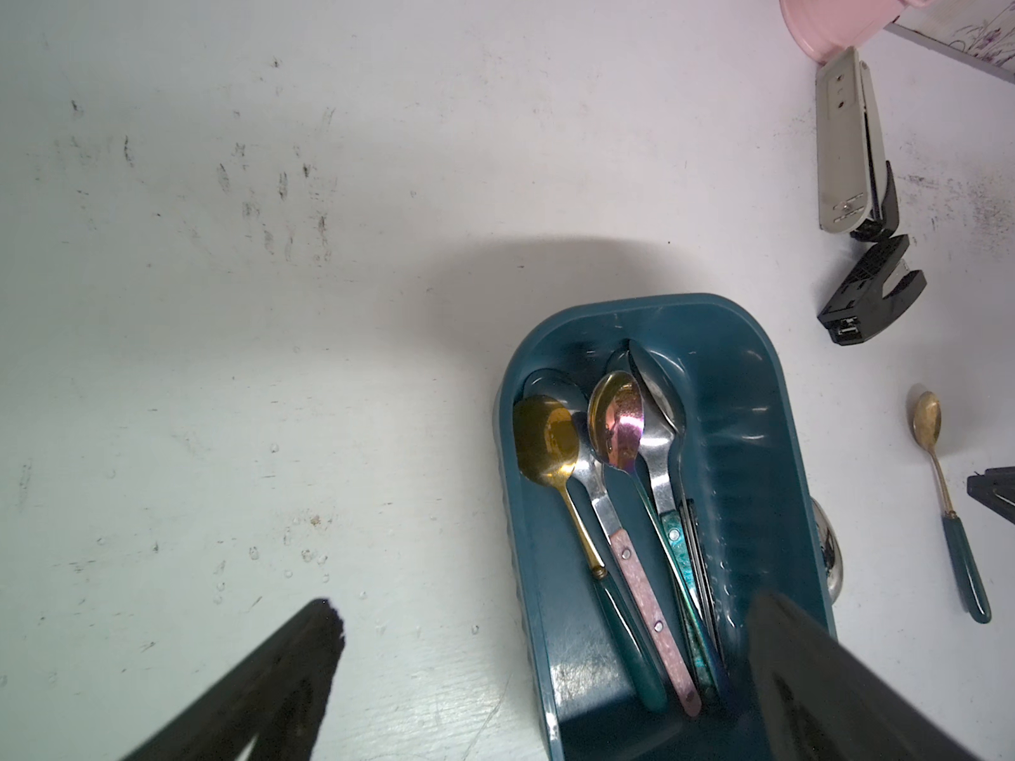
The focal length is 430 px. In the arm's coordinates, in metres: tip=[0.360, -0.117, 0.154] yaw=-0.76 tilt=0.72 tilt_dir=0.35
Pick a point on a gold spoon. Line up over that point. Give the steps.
Gold spoon: pixel (925, 423)
Where the gripper would land: (452, 518)
Offset right in the image ≈ 0.403 m
Offset up in the image ≈ 0.053 m
Image right, in the arm's axes = (cos(yaw), sin(yaw)) = (cos(-0.76), sin(-0.76)) = (0.725, -0.689)
Image up, in the arm's axes = (-sin(yaw), cos(yaw)) = (0.689, 0.725)
Move = offset right * image right + offset up * image up = 0.403 * (0.725, -0.689) + 0.053 * (0.689, 0.725) = (0.329, -0.239) m
New position = tip + move = (0.360, -0.117) + (0.329, -0.239) = (0.689, -0.356) m
Length of the move = sqrt(0.329^2 + (-0.239)^2) = 0.407 m
Lined up already (within 0.02 m)? 0.407 >= 0.02, so no
